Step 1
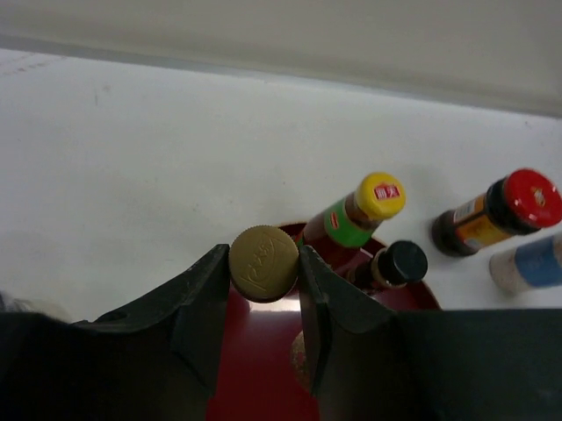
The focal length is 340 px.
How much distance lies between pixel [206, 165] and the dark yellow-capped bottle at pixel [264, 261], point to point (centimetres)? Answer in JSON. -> {"answer_cm": 31.8}
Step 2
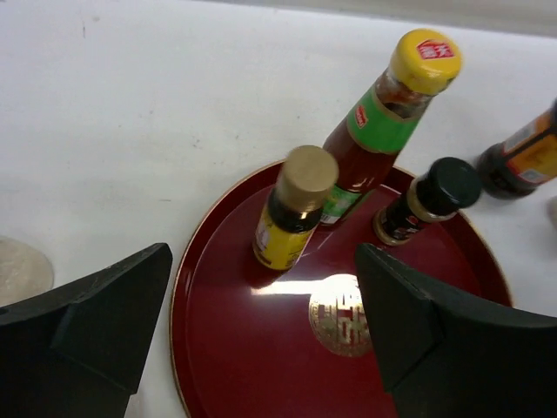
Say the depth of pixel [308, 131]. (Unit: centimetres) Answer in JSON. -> {"answer_cm": 37.1}
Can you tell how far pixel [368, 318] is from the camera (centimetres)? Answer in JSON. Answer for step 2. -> {"answer_cm": 13.0}
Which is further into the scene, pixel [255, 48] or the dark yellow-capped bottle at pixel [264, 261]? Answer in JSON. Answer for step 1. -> {"answer": "pixel [255, 48]"}
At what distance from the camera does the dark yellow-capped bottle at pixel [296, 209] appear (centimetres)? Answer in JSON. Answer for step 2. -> {"answer_cm": 18.9}
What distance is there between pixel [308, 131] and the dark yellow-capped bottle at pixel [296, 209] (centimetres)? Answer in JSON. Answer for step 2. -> {"answer_cm": 20.4}
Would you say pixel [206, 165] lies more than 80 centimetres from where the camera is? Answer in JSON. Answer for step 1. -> {"answer": false}
